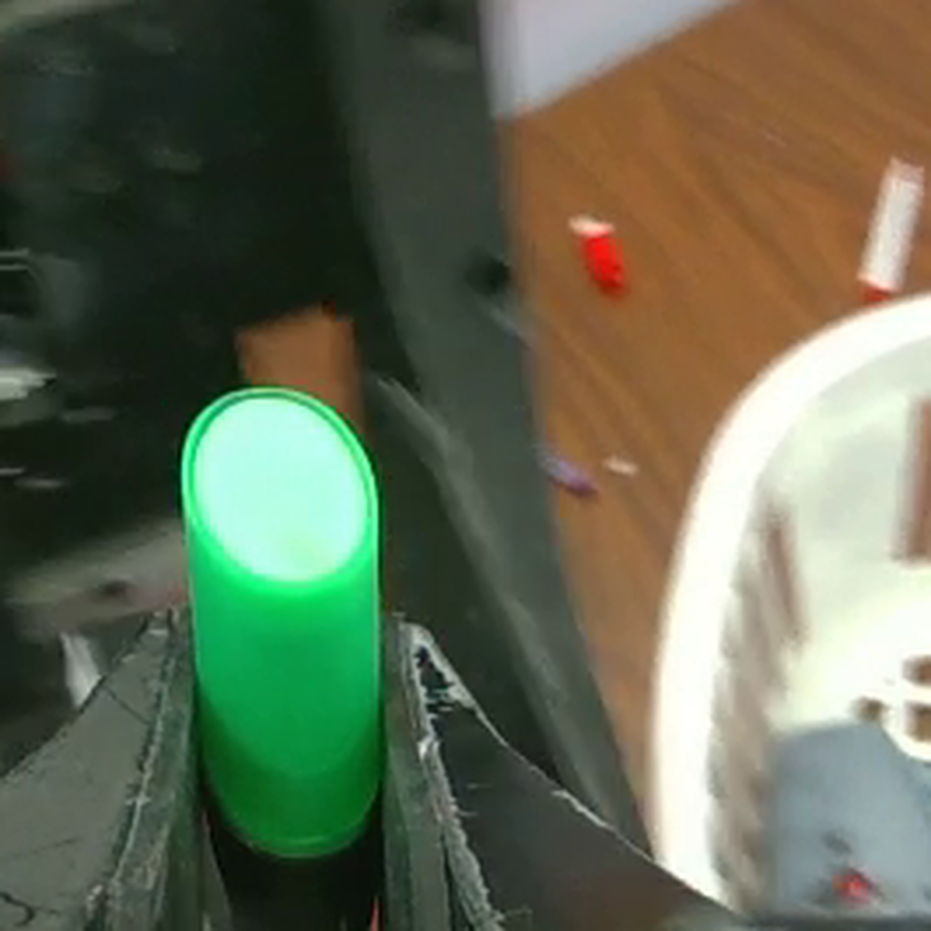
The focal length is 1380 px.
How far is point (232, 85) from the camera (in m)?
0.168
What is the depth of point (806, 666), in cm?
51.3
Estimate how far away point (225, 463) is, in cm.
11.0
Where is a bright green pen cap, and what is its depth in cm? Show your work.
Pixel: (274, 477)
Opposite edges: (193, 625), (379, 620)
Size in pixels = √((379 - 193)² + (625 - 620)²) = 186 px
True size ≈ 1.5 cm
Depth = focal length · true size / size in pixels = 1380 · 1.5 / 186 = 11.1 cm
